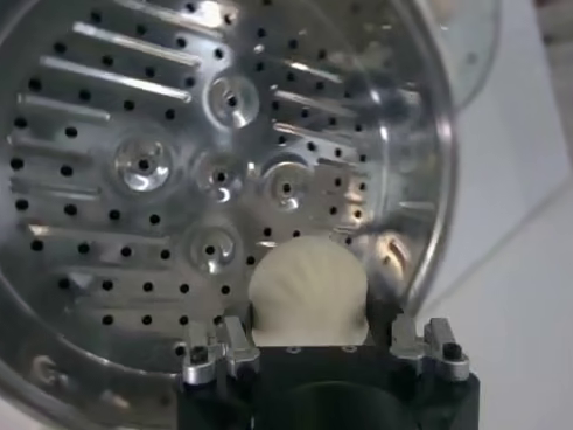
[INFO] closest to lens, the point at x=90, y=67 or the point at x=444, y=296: point at x=90, y=67
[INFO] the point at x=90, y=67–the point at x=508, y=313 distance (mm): 534
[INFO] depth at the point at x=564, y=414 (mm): 363
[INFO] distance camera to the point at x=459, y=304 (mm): 555
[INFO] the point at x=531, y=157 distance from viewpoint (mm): 641
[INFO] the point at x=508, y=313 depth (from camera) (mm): 494
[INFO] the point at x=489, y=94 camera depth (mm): 585
